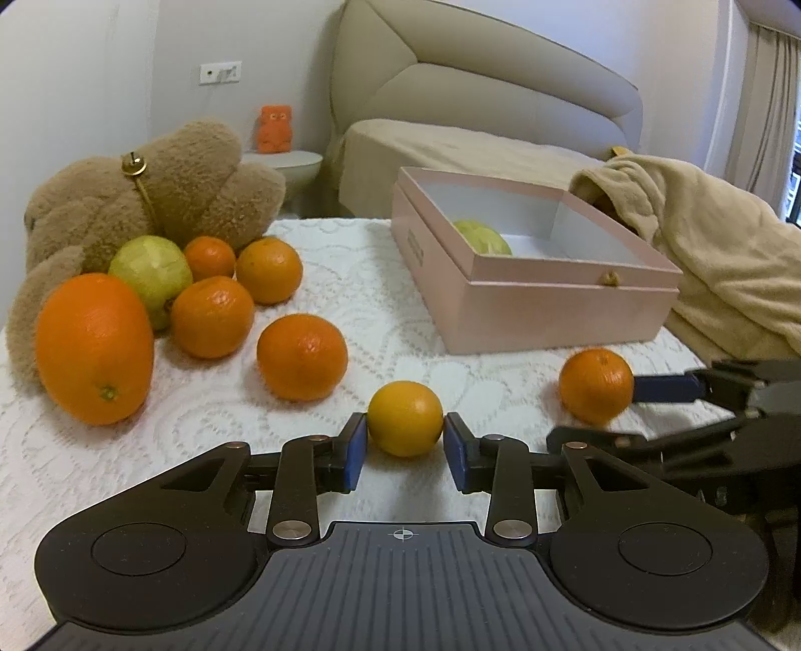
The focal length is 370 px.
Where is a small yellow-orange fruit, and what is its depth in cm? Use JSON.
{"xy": [405, 418], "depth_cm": 13.8}
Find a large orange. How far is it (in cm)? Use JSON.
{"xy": [93, 346], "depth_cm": 11.8}
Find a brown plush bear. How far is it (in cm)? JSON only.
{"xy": [149, 195], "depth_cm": 20.5}
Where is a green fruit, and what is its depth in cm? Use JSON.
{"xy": [149, 273], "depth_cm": 17.8}
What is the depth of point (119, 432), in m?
0.142
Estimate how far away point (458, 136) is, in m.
1.014
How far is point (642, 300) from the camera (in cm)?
24.1
